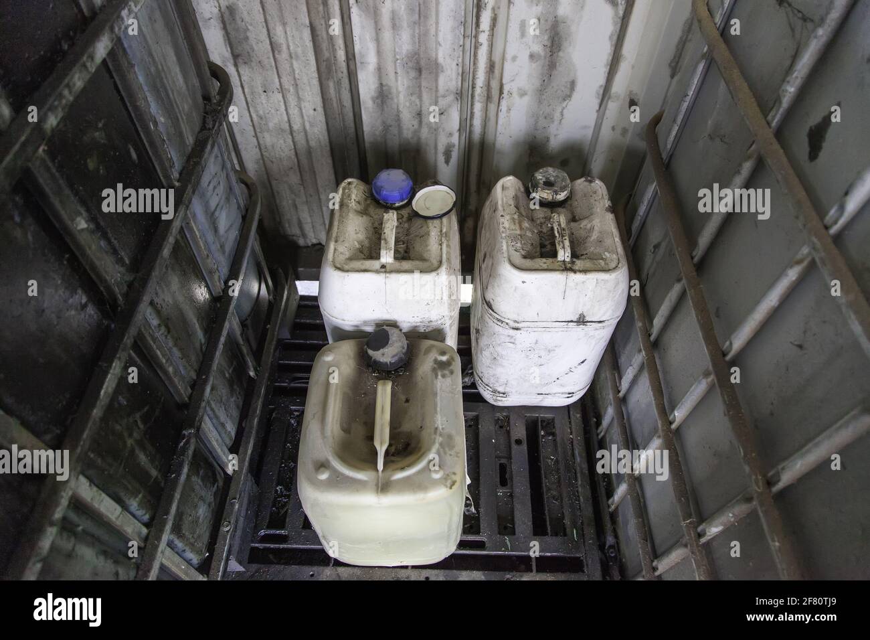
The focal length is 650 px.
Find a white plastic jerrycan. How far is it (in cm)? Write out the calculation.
Pixel: (383, 451)
Edges: (383, 329), (385, 564)
Size in the image = √((385 − 383)² + (564 − 329)²) = 235 px
Real size ≈ 38.1 cm
Distance from the camera = focal length × real size ÷ size in the image = 650 × 38.1 ÷ 235 = 105.4 cm
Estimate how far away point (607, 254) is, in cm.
112.8
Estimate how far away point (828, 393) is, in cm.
76.5
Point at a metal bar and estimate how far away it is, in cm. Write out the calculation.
Pixel: (719, 367)
Edges: (649, 124), (788, 576)
Size in the image = √((788 − 649)² + (576 − 124)²) = 473 px
Real size ≈ 65.8 cm
Distance from the camera = focal length × real size ÷ size in the image = 650 × 65.8 ÷ 473 = 90.4 cm
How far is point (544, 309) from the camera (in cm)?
114.4
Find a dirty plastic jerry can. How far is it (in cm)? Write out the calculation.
Pixel: (545, 289)
Edges: (529, 404), (560, 171)
Size in the image = √((560 − 529)² + (404 − 171)²) = 235 px
Real size ≈ 43.3 cm
Distance from the camera = focal length × real size ÷ size in the image = 650 × 43.3 ÷ 235 = 119.8 cm
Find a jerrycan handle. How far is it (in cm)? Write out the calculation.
Pixel: (382, 420)
Edges: (379, 477), (383, 379)
Size in the image = √((383 − 379)² + (477 − 379)²) = 98 px
Real size ≈ 15.2 cm
Distance from the camera = focal length × real size ÷ size in the image = 650 × 15.2 ÷ 98 = 100.8 cm
